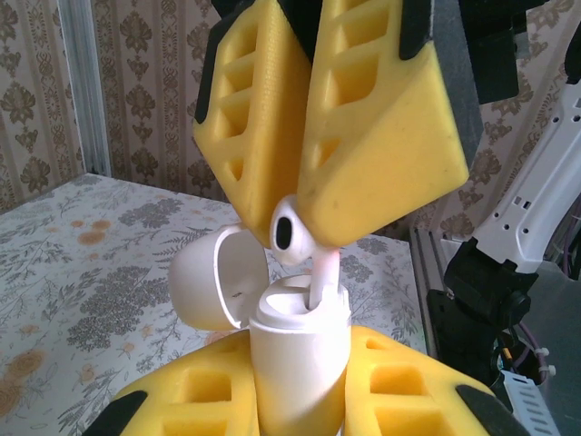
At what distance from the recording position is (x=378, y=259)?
63.0 cm

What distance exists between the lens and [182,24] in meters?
0.660

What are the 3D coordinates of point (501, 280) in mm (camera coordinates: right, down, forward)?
(223, 66, 376)

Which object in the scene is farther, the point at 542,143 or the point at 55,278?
the point at 55,278

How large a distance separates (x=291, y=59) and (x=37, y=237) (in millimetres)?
617

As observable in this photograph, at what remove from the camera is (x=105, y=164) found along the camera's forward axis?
32.53 inches

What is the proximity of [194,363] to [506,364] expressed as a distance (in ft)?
1.703

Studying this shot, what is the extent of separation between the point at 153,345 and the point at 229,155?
0.393m

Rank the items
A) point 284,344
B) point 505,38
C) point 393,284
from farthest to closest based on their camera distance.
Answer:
1. point 393,284
2. point 505,38
3. point 284,344

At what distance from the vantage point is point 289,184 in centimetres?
8.6

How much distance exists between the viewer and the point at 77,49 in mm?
699

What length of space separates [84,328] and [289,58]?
0.443m

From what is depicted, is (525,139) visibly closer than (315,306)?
No

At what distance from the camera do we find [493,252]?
384 mm

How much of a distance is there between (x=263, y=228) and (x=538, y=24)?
2.265 ft

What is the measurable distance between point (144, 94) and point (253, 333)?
79.1cm

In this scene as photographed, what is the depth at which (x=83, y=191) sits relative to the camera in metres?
0.705

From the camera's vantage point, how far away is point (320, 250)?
73 millimetres

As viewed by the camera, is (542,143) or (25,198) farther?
(25,198)

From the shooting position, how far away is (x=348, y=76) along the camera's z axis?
73mm

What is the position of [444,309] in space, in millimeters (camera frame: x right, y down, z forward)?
(222, 133, 517)

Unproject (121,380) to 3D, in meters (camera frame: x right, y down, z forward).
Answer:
(-0.180, 0.169, 0.367)

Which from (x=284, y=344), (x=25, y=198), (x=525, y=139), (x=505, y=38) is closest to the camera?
(x=284, y=344)
